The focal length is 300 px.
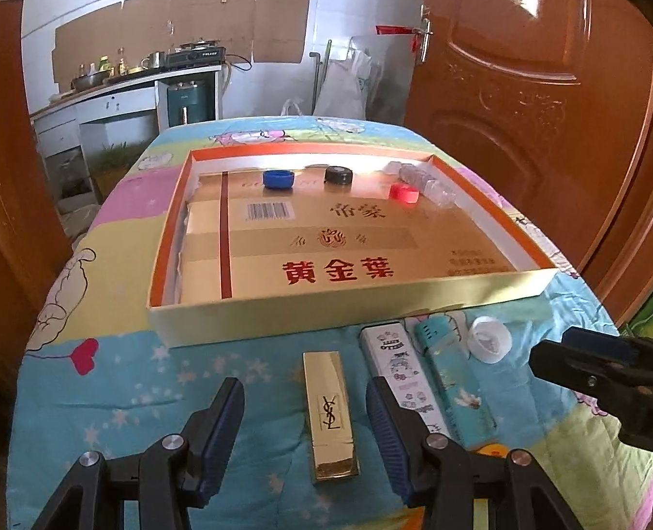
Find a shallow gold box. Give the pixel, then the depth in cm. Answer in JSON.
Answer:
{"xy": [194, 318], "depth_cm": 13.0}

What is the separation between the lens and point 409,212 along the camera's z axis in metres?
0.274

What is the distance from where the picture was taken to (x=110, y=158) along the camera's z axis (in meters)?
1.440

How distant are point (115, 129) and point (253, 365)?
2.055 meters

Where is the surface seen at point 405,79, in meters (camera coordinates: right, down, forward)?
(0.434, -1.016, 1.345)

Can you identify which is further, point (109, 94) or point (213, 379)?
point (109, 94)

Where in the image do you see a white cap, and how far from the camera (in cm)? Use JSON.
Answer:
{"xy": [489, 339], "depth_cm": 16.5}

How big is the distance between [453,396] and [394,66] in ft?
5.727

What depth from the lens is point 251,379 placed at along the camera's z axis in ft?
0.441

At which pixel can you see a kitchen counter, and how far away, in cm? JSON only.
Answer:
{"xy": [126, 86], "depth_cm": 106.9}

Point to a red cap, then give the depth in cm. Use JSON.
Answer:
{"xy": [403, 193], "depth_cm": 28.7}

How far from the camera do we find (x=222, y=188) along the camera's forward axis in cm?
27.2

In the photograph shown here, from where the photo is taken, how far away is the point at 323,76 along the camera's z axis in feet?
5.628

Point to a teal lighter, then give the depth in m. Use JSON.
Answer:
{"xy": [453, 385], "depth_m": 0.137}

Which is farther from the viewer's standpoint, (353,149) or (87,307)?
(353,149)

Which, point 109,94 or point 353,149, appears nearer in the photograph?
point 353,149

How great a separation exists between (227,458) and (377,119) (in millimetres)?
1745

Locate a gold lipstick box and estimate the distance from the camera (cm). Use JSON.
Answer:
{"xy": [328, 414], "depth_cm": 11.3}

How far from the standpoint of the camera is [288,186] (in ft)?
0.899

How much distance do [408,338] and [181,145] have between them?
17.07 inches

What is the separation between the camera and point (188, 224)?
21.1 cm

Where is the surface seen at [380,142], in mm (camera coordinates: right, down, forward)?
(97, -218, 489)

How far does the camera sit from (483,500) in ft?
0.312
